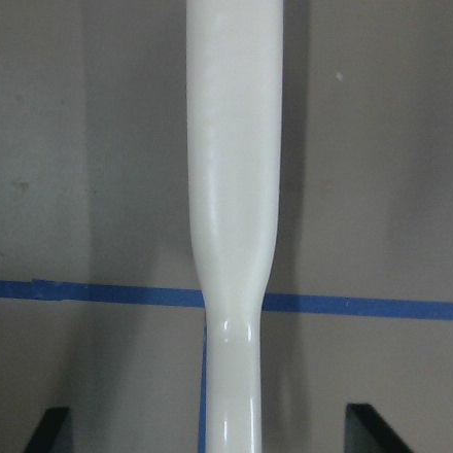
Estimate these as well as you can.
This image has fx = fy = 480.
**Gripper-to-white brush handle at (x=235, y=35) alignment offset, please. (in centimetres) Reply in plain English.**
The in-plane displacement between the gripper axis and the white brush handle amounts to 1.2 cm to the right and 13.8 cm up.

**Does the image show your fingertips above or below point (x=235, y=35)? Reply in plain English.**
In the image, the fingertips are below point (x=235, y=35).

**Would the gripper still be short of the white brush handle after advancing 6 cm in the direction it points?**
no

